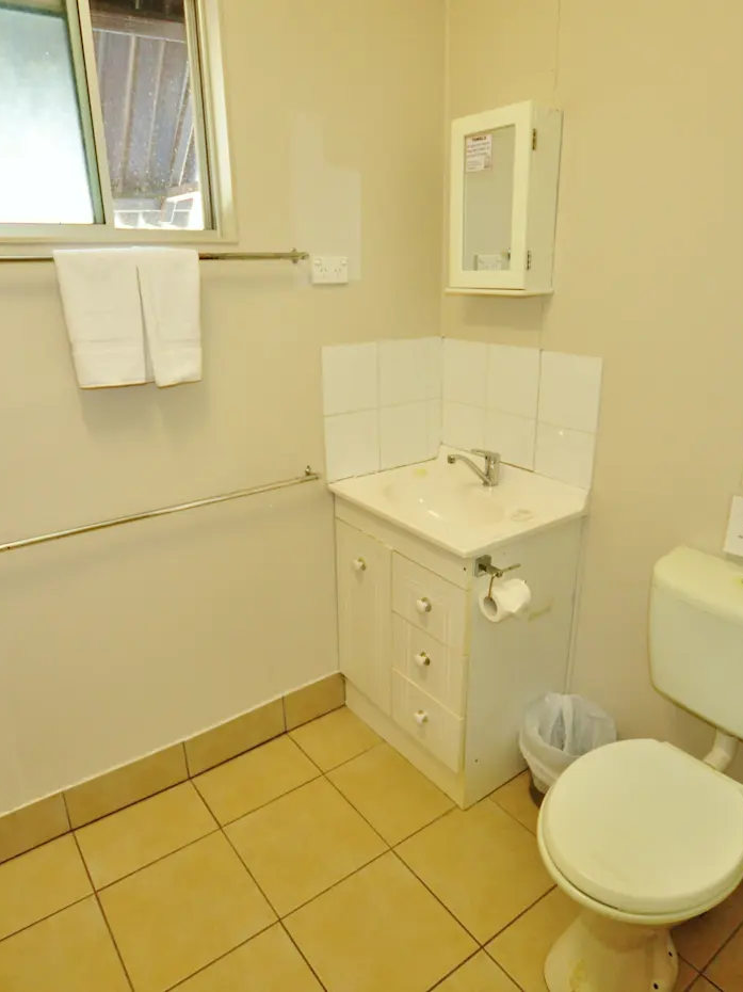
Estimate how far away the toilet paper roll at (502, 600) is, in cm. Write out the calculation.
Edge pixels: (479, 600), (531, 600)
Actual size ≈ 12.4 cm
Size in pixels = 531 - 479 = 52 px
Focal length ≈ 640 px
Depth = focal length · actual size / size in pixels = 640 · 12.4 / 52 = 152.6 cm
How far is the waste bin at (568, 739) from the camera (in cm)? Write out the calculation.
Edge pixels: (531, 786), (613, 720)
Actual size ≈ 31.1 cm
Size in pixels = √((613 - 531)² + (786 - 720)²) = 105 px
Depth = focal length · actual size / size in pixels = 640 · 31.1 / 105 = 189.6 cm
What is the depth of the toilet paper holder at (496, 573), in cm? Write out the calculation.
Edge pixels: (490, 589), (519, 563)
Actual size ≈ 9.4 cm
Size in pixels = √((519 - 490)² + (589 - 563)²) = 39 px
Depth = focal length · actual size / size in pixels = 640 · 9.4 / 39 = 154.3 cm
